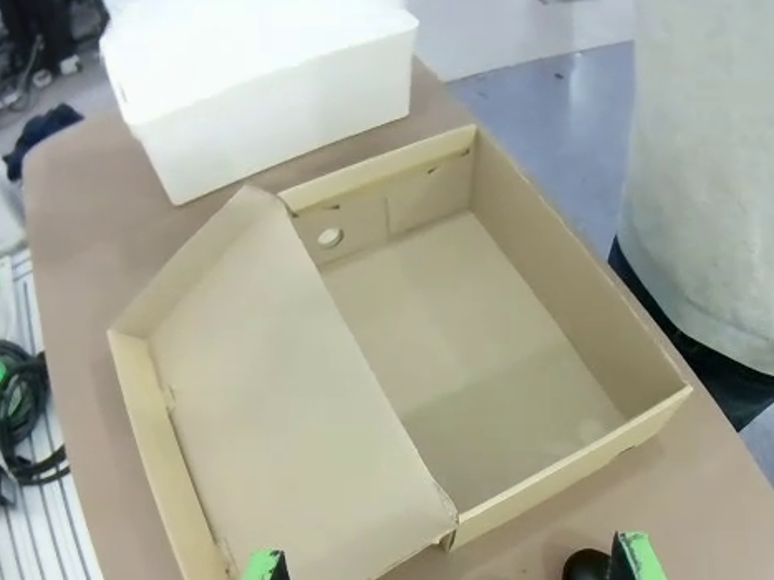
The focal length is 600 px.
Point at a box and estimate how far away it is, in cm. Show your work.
Location: (464, 337)
Edges: (144, 464), (593, 256)
Span in the image = √((593 − 144)² + (464 − 256)²) = 495 px
Real span ≈ 42.1 cm
Distance from the camera = focal length × real span / span in the image = 600 × 42.1 / 495 = 51.0 cm
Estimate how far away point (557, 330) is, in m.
0.55
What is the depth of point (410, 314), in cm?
57.2
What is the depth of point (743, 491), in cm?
45.7
